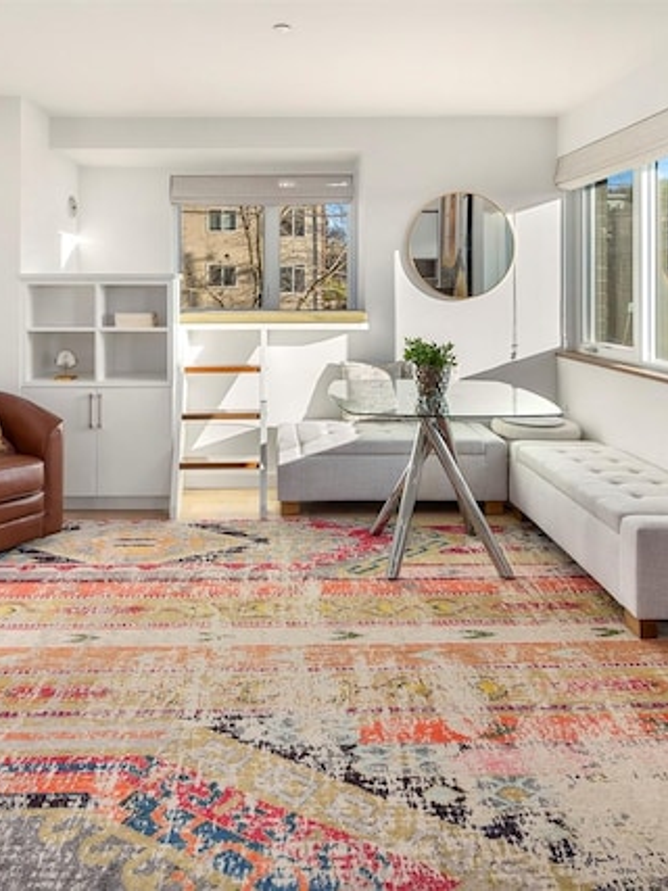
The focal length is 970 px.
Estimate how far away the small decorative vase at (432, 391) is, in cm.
467.2
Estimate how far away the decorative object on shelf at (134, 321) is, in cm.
618.2
